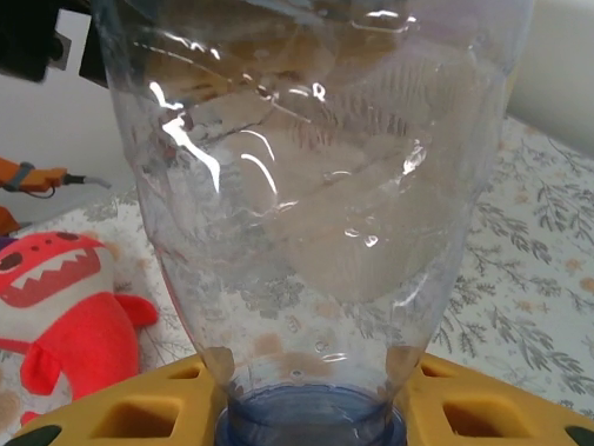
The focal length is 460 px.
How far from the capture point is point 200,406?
7.3 cm

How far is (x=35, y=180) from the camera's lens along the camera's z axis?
63.0cm

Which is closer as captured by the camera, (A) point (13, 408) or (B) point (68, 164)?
(A) point (13, 408)

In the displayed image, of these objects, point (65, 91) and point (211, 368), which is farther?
point (65, 91)

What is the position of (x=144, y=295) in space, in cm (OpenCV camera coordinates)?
(-15.8, 7.6, 48.7)

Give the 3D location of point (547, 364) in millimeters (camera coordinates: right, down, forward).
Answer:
(211, 119, 387)

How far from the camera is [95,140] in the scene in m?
0.641

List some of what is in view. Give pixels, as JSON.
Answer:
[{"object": "clear bottle", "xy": [319, 172]}]

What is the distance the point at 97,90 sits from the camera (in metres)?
0.600

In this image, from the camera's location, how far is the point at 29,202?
643 millimetres

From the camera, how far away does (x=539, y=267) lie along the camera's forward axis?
456 mm

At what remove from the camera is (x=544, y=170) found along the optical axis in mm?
554

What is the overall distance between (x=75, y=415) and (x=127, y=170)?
2.202 ft

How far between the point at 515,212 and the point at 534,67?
0.828 ft

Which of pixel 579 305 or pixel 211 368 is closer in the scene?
pixel 211 368

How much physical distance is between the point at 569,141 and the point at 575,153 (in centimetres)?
7.2

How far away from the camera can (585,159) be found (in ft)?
1.838

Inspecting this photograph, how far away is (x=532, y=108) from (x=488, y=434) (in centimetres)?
69.7
